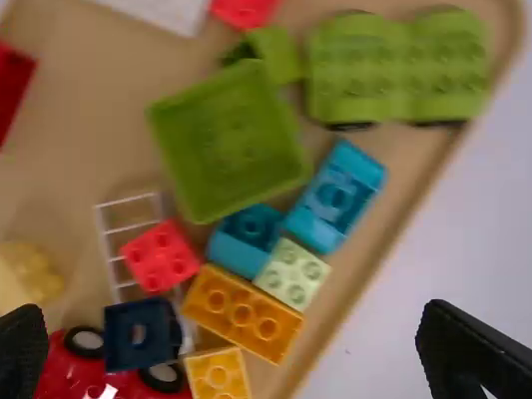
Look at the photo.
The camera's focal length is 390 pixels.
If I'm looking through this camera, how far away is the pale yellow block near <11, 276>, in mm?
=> 215 millimeters
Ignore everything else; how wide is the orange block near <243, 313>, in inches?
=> 1.4 inches
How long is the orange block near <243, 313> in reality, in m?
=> 0.064 meters
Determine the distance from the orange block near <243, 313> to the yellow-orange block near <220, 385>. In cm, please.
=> 4.5 centimeters
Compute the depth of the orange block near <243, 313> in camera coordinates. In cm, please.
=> 22.0 centimeters
